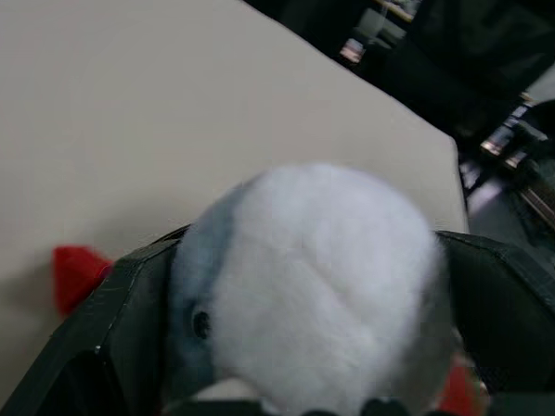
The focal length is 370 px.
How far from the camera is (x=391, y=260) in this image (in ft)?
0.26

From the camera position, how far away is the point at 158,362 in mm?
78

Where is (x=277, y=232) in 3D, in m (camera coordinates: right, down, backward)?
(0.000, 0.005, -0.077)

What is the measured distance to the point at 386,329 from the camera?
0.234 feet

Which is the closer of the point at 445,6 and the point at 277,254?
the point at 277,254

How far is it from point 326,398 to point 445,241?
0.05 meters

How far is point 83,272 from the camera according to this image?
0.12 m

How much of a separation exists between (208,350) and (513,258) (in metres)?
0.06

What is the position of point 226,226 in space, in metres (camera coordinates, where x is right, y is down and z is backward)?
(-0.011, 0.004, -0.082)

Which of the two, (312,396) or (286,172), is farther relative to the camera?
(286,172)

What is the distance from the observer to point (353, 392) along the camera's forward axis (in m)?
0.07

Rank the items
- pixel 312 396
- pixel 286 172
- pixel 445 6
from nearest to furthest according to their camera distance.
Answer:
pixel 312 396 < pixel 286 172 < pixel 445 6

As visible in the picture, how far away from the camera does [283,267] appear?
0.239 feet

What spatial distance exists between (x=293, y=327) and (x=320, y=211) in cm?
2.6

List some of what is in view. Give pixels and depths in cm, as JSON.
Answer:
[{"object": "ball", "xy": [318, 288], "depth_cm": 7.0}]

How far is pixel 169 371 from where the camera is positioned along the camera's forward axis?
0.08 m

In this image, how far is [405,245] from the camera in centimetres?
8.3

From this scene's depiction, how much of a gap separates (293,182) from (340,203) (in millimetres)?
12
